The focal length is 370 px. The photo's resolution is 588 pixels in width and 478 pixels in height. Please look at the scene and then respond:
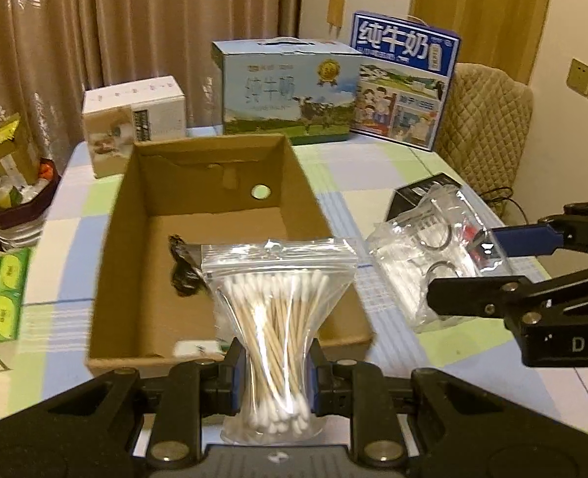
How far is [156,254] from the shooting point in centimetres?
47.3

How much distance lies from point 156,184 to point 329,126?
0.39 metres

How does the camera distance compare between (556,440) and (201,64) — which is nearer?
(556,440)

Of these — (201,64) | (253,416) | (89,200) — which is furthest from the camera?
(201,64)

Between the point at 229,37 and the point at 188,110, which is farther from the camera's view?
the point at 188,110

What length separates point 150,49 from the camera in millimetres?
1287

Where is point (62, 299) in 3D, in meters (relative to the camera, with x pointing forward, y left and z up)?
(0.396, 0.295, -0.075)

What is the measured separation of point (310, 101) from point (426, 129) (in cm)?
27.3

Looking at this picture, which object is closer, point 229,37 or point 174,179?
point 174,179

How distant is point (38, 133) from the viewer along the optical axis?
1294mm

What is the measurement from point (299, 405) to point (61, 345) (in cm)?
36.1

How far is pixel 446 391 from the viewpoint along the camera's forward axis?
0.268 ft

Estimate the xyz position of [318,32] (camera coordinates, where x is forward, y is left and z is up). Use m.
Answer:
(1.194, -0.096, 0.763)

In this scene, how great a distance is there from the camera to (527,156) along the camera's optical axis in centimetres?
98.9

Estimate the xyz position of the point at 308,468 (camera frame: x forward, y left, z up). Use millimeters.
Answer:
(55, -3, -40)

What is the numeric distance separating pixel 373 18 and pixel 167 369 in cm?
71.8

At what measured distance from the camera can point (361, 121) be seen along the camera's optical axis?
2.583ft

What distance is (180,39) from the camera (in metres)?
1.33

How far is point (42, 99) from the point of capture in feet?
4.01

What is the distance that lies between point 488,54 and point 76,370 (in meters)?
1.13

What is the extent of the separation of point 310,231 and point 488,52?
83.2cm

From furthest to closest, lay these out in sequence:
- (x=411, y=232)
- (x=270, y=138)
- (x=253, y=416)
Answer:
(x=270, y=138) → (x=411, y=232) → (x=253, y=416)

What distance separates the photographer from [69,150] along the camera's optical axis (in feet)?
4.66
